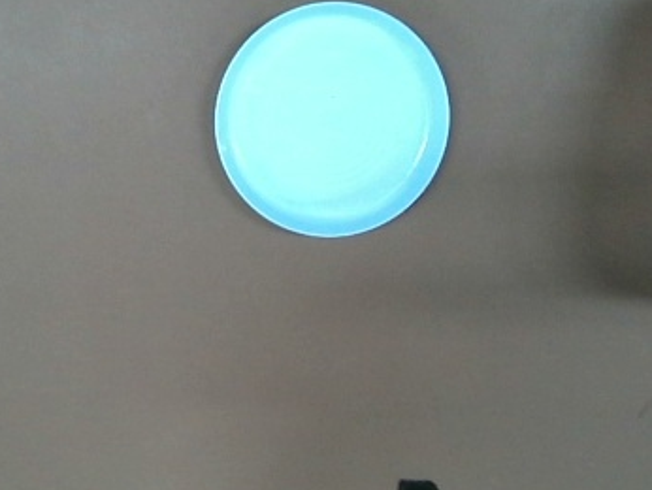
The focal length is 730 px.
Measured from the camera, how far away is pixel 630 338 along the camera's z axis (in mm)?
663

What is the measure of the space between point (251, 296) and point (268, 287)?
17 mm

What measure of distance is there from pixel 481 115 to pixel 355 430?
0.964ft

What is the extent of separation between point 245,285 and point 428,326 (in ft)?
0.532

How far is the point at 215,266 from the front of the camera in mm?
626

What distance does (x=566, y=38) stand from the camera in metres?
0.606

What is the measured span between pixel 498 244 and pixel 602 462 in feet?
0.737

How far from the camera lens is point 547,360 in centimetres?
66.3

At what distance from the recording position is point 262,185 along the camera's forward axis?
605 millimetres

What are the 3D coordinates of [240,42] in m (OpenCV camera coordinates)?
(-0.070, -0.164, 0.589)

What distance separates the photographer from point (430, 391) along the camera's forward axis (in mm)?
662

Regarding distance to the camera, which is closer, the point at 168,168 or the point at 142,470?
the point at 168,168

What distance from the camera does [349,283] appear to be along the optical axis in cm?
63.7

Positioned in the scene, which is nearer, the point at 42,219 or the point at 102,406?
the point at 42,219

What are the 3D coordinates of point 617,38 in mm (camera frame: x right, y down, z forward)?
(227, -163, 609)

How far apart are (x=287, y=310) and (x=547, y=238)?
0.226m

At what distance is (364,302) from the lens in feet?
2.103

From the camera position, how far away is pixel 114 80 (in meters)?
0.587

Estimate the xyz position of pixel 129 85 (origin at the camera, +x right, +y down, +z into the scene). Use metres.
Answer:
(-0.163, -0.132, 0.589)

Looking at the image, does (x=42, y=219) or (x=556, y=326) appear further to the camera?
(x=556, y=326)

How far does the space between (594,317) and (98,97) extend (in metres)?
0.460
